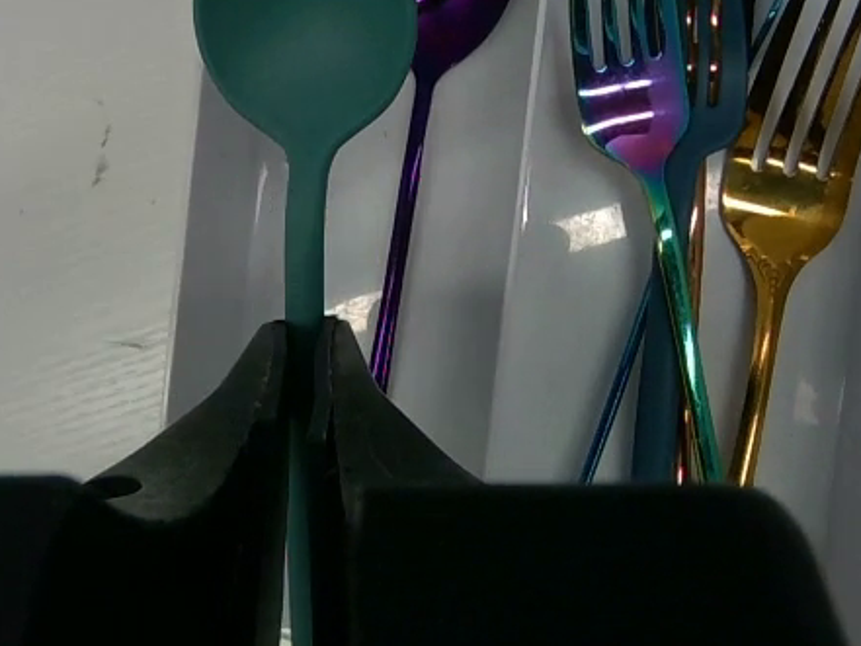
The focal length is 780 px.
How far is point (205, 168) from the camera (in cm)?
21.2
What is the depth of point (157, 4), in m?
0.226
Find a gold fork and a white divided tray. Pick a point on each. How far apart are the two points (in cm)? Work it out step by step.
Gold fork: pixel (781, 215), depth ≈ 17.5 cm
White divided tray: pixel (530, 254), depth ≈ 19.4 cm
Gap in the image plane ≈ 5.4 cm
Depth gap = 19.4 - 17.5 = 1.9 cm
Distance = √(gap in the image plane² + depth gap²) = √(5.4² + 1.9²) = 5.7 cm
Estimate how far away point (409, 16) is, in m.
0.137
